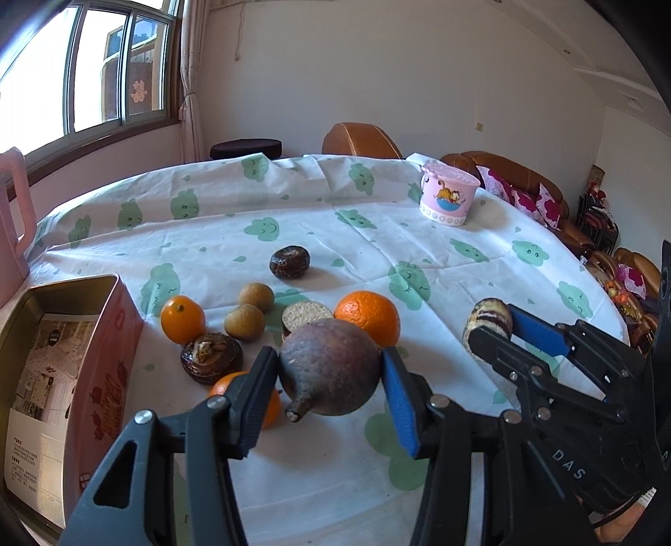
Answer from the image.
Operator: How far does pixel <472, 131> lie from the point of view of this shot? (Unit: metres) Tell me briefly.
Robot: About 2.0 m from the camera.
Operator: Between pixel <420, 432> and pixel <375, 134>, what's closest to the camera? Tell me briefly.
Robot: Pixel <420, 432> sits closer.
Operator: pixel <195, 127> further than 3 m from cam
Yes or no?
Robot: no
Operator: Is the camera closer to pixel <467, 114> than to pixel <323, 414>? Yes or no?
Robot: no
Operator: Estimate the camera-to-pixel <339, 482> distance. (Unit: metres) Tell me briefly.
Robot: Depth: 0.1 m.
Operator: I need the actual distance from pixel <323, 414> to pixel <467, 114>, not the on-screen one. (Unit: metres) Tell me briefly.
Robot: Approximately 3.0 m.
